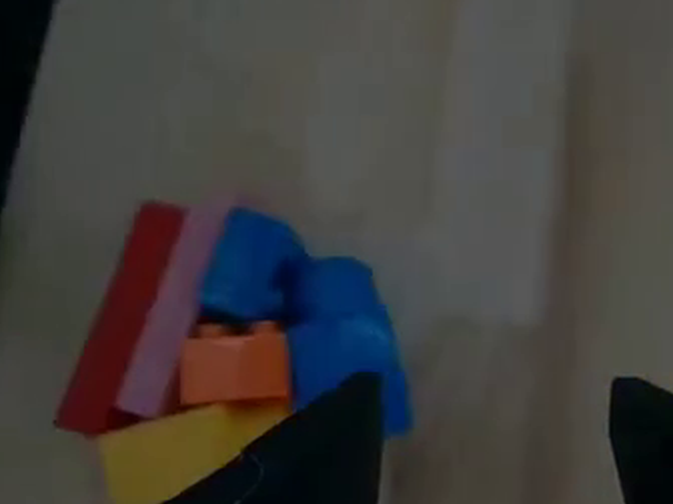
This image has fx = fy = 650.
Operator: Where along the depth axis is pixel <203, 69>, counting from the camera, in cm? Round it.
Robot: That's 26 cm.
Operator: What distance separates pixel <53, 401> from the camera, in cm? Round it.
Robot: It's about 23 cm away.
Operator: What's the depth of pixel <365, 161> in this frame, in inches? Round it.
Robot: Close to 10 in.
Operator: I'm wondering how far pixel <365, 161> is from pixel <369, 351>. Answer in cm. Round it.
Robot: Roughly 8 cm.
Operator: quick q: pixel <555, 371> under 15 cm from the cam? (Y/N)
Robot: N
